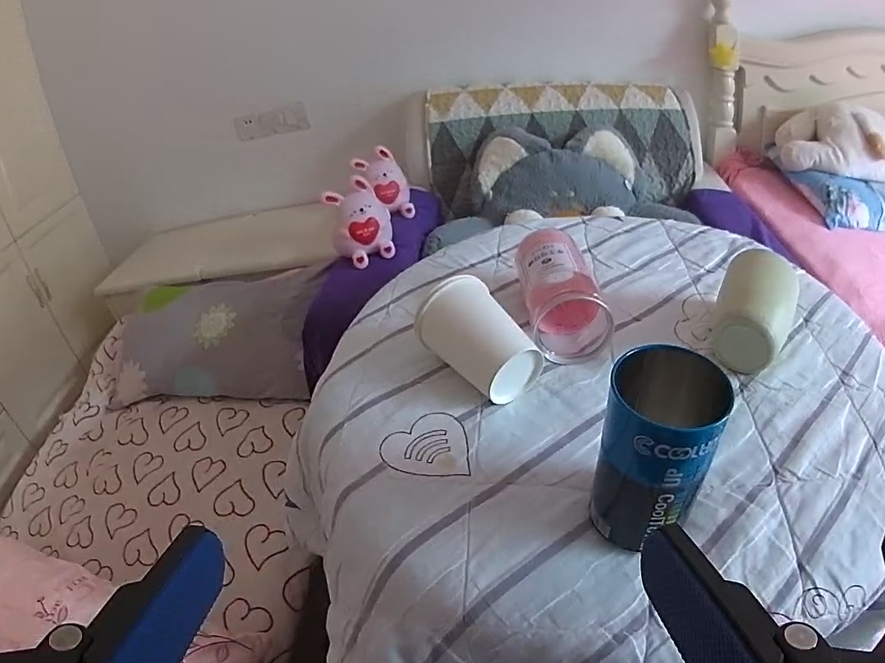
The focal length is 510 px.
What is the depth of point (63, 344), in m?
1.573
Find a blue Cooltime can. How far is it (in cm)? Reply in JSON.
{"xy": [670, 397], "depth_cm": 26.0}
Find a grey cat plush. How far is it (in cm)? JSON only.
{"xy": [524, 179], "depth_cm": 103.5}
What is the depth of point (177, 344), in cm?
113.8
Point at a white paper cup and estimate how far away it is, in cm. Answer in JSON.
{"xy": [460, 320], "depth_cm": 38.4}
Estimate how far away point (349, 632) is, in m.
0.340
